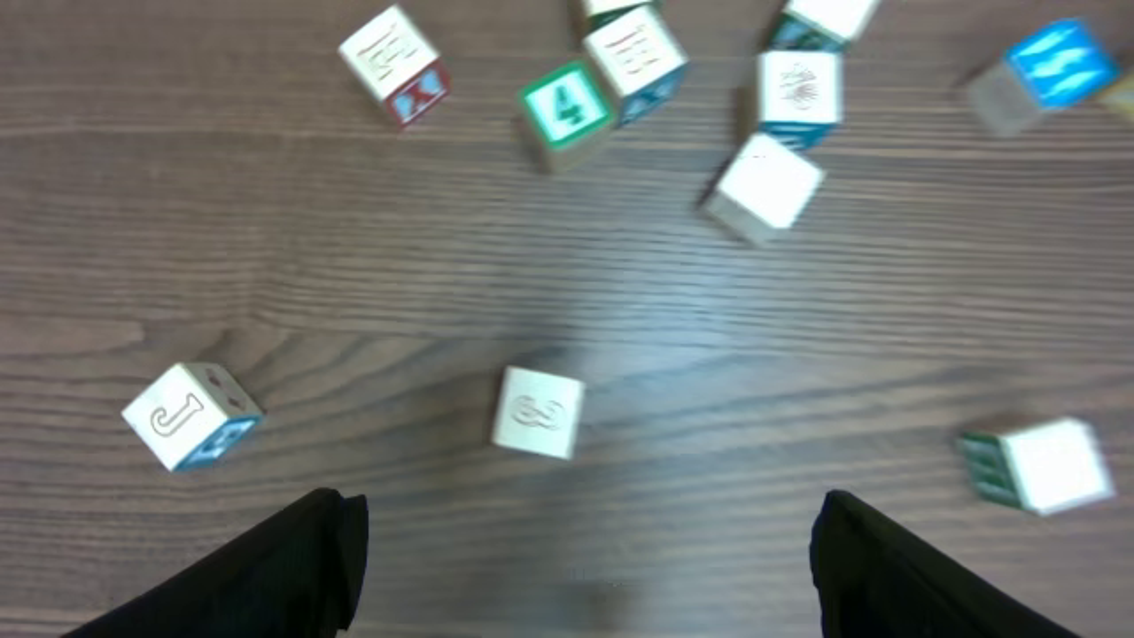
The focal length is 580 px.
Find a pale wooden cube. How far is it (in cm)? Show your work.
Position in the image: (195, 413)
Endpoints: (161, 378), (224, 452)
Span in the image = sqrt((224 - 161)**2 + (452 - 378)**2) = 97 px
True span ~ 4.0 cm
Distance = focal length * true span / span in the image = 580 * 4.0 / 97 = 23.9 cm
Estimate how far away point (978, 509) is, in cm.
24.7
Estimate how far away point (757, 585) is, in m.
0.24
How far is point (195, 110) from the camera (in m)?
0.26
